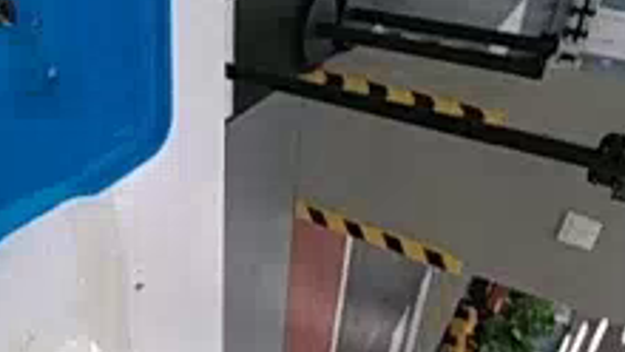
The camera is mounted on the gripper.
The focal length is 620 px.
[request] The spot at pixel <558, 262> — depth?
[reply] 2.48 m.
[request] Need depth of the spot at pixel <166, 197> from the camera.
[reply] 0.54 m.
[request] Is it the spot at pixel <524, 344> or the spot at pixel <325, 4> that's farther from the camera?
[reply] The spot at pixel <524, 344>.
